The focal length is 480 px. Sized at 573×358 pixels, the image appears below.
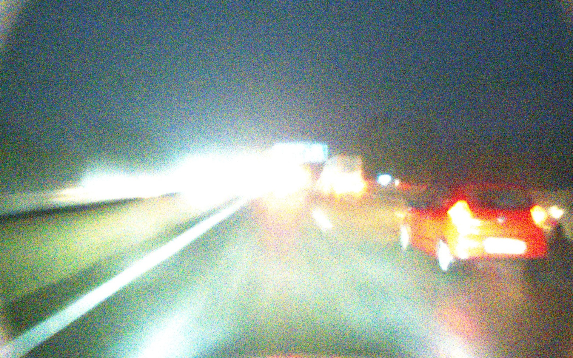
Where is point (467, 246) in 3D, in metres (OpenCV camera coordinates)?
(2.49, 0.95, 6.81)

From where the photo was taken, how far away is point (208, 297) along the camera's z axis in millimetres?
6297

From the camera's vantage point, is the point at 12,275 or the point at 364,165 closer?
the point at 12,275

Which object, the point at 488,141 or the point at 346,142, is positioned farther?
the point at 346,142

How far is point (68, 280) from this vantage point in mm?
7180

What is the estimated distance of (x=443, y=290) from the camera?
22.1ft

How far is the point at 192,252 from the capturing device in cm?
980

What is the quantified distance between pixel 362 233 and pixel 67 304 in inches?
359

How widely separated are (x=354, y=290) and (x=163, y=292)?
2562mm

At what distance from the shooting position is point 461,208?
6.94 m

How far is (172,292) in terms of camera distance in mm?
6481

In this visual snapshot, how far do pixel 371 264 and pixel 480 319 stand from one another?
328 centimetres

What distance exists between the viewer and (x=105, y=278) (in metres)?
7.32

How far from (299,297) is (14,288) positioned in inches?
139

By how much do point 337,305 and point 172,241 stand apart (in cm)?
602

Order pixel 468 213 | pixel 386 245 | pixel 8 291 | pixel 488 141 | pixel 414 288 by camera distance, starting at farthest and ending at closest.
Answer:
pixel 488 141 → pixel 386 245 → pixel 468 213 → pixel 414 288 → pixel 8 291

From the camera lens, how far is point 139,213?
11726 millimetres

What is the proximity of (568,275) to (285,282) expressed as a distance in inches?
149

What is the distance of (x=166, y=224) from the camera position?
46.0 ft

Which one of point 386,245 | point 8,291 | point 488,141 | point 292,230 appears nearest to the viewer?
point 8,291

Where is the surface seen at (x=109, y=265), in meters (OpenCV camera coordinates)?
(-3.14, 1.48, 8.33)

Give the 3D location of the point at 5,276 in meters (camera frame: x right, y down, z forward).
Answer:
(-3.53, 1.18, 5.95)
